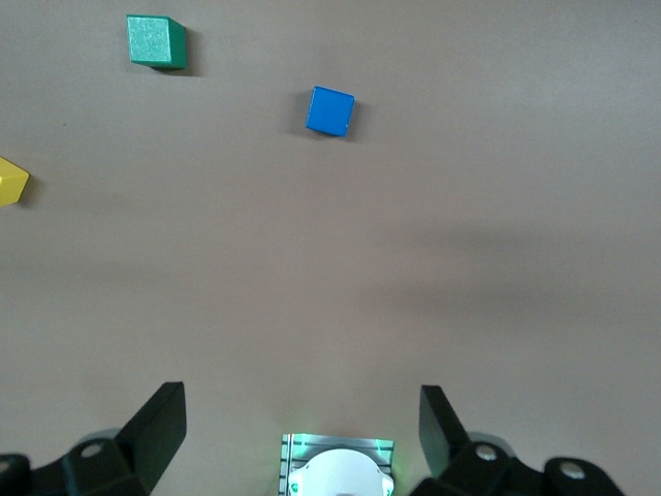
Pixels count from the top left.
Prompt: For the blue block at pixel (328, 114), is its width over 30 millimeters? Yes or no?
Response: yes

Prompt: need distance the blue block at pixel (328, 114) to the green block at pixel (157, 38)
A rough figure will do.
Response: 214 millimeters

